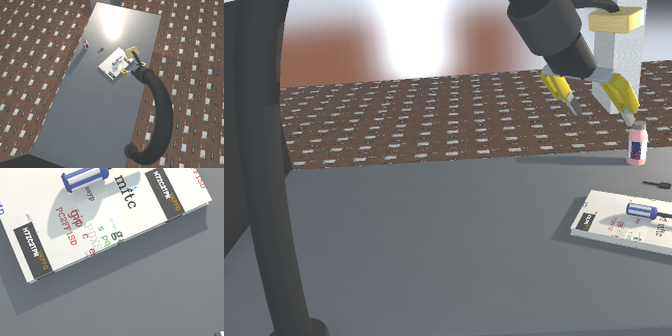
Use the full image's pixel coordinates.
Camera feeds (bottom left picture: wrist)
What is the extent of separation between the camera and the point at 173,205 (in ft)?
1.27

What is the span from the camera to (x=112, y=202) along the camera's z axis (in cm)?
38.9

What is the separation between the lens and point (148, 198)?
1.279 feet

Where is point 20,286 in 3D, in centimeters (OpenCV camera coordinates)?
(-10.8, 4.0, 38.4)

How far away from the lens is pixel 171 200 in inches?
15.34

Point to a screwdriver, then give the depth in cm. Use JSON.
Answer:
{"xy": [93, 172], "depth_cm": 36.9}

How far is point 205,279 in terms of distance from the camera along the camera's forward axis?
0.39m

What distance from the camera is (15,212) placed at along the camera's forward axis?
38.5 cm

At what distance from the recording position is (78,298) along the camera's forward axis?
1.252 ft

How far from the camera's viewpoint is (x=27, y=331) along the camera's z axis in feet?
1.23

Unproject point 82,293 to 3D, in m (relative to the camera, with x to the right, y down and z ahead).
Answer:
(-0.035, 0.048, 0.383)

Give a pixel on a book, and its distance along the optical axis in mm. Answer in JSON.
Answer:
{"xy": [100, 208], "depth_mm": 387}
